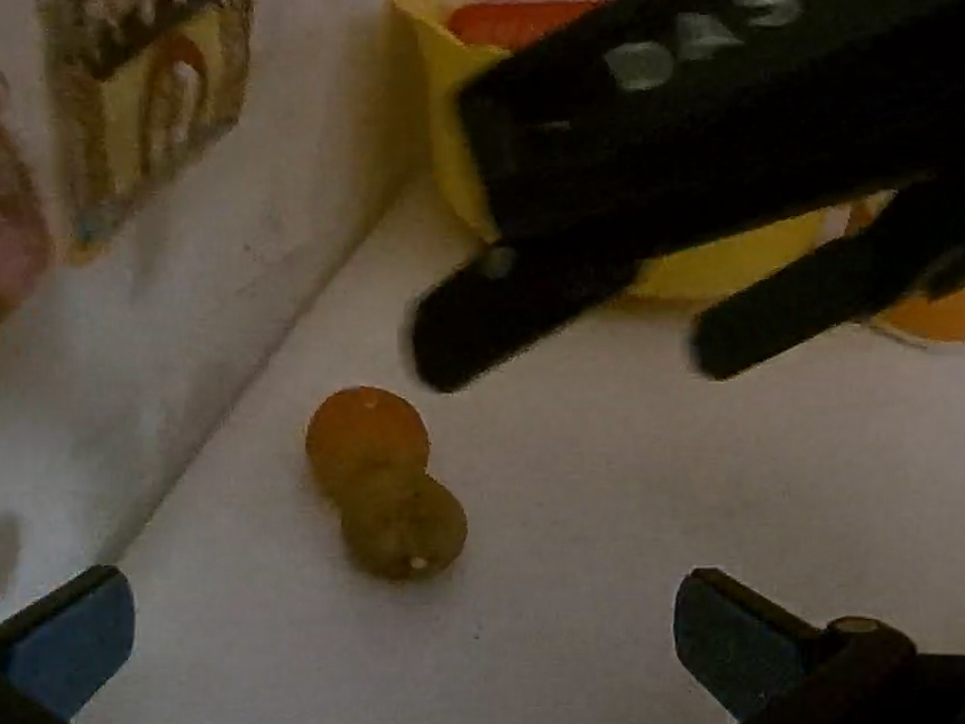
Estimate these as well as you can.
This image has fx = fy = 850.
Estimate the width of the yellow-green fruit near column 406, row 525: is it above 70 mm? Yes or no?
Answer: No.
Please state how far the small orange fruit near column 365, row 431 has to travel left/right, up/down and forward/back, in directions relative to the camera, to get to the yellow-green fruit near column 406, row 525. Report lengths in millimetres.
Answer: Right: 10 mm, then down: 20 mm, then back: 20 mm.
